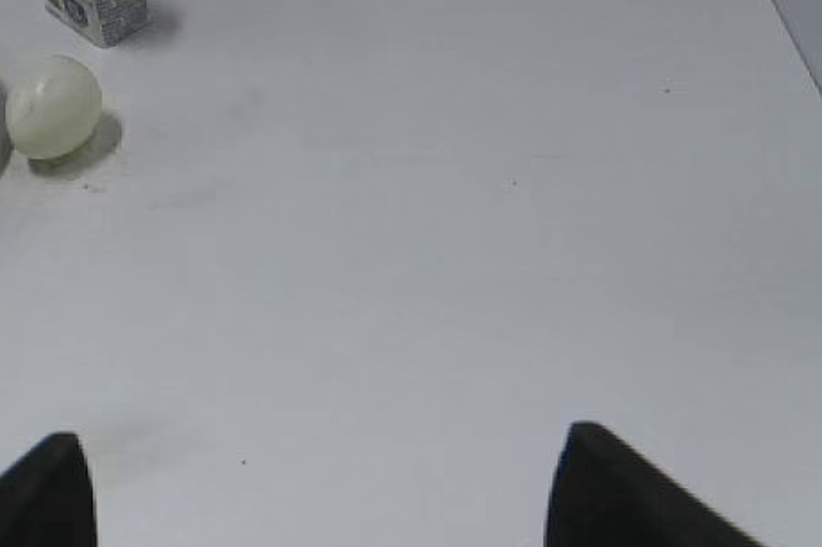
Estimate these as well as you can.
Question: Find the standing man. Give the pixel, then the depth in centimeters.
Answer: This image doesn't seem to have a standing man in it.

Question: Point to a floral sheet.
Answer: No floral sheet in view, so I can't say.

